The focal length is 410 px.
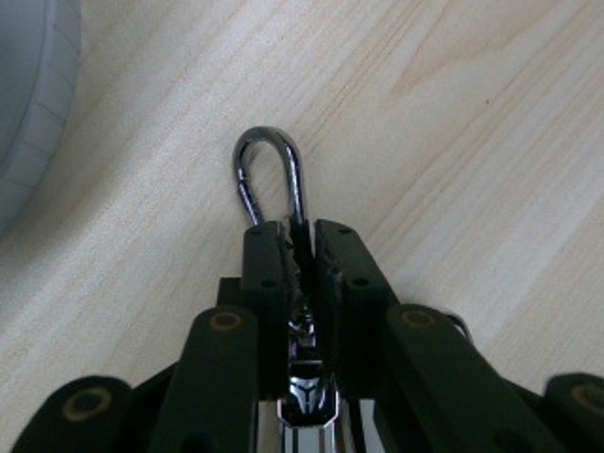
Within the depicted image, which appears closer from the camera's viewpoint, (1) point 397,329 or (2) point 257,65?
(1) point 397,329

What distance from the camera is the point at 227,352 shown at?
61mm

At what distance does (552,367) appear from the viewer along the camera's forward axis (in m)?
0.134

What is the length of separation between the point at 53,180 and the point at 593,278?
16.4cm

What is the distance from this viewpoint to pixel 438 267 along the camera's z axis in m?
0.127

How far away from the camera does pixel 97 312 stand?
10.7cm

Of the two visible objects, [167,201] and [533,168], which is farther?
[533,168]

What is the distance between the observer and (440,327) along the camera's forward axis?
6.8cm

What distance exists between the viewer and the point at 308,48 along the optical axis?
117mm

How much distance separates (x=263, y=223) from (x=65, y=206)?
0.054 metres

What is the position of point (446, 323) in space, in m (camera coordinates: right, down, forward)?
(0.023, 0.016, 0.069)

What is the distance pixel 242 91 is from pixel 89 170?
47 millimetres

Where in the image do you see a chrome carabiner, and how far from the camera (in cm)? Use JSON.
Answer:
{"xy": [270, 174], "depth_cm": 11.7}

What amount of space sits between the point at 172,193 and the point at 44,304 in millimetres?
46

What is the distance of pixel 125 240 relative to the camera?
10.8 centimetres

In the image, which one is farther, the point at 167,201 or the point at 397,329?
the point at 167,201

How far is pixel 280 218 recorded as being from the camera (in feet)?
0.355

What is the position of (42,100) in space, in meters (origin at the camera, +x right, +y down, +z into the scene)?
(-0.063, -0.031, 0.094)
